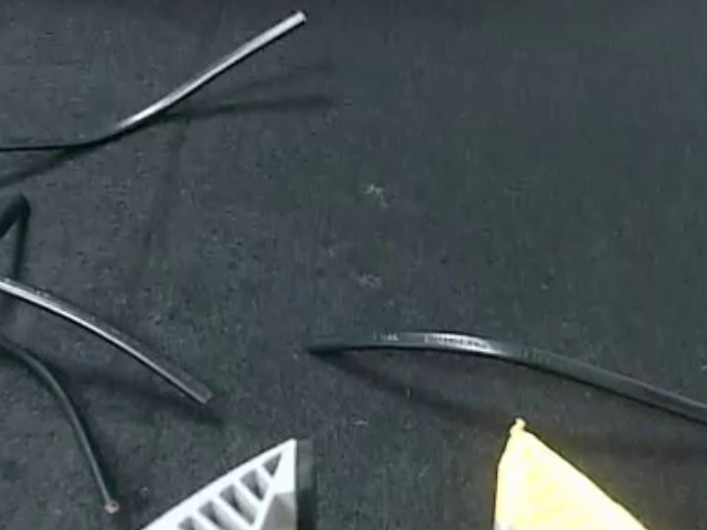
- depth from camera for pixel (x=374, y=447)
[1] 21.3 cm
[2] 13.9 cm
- [1]
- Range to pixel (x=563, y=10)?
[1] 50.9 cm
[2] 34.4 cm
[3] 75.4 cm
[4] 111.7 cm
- [2]
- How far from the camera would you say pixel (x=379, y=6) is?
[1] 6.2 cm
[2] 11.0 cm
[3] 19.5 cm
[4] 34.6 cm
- [4]
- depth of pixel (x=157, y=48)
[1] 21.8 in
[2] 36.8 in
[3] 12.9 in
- [3]
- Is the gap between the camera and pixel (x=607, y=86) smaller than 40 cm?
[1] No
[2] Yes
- [2]
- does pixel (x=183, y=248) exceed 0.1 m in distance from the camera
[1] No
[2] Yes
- [2]
